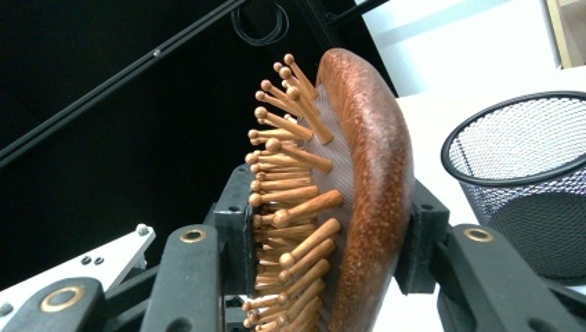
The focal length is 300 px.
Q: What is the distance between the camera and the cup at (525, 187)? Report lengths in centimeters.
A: 16.6 cm
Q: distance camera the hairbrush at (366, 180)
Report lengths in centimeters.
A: 6.6 cm
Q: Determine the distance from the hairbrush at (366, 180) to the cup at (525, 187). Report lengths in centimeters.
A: 15.2 cm
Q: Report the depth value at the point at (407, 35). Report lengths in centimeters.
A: 145.1 cm
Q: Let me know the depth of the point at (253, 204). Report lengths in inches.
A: 3.4 in
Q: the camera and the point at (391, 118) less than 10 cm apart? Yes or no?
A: yes
